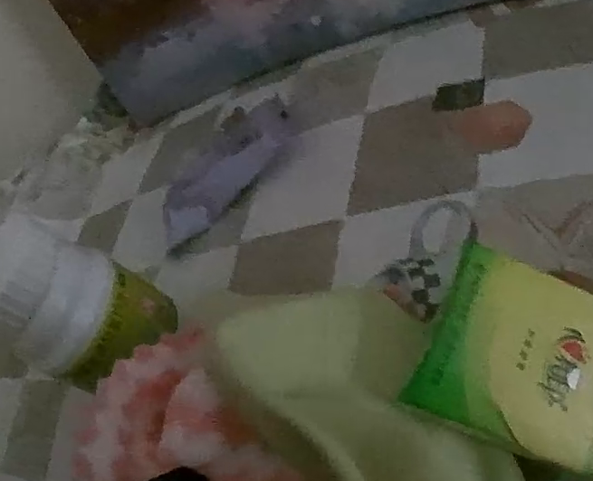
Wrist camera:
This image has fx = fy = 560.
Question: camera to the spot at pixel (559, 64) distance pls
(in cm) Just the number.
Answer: 23.2

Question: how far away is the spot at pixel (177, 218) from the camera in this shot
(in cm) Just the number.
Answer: 31.0

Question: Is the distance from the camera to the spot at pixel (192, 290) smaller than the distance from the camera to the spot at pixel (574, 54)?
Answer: Nope.

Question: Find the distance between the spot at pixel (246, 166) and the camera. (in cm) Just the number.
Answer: 29.5

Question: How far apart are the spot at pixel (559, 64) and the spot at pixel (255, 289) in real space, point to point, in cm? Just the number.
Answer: 17.6

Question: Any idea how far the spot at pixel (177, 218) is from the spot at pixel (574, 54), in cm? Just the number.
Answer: 22.0

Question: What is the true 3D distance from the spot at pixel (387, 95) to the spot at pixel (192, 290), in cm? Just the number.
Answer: 14.3

